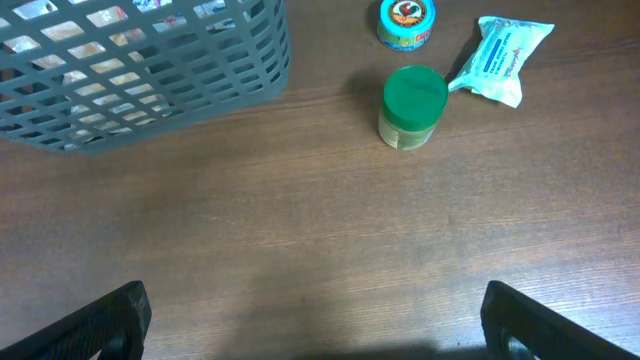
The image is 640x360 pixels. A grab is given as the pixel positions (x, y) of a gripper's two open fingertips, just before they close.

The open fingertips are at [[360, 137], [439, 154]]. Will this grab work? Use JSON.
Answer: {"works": false, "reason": "slips"}

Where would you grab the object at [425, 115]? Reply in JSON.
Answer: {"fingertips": [[373, 98], [449, 118]]}

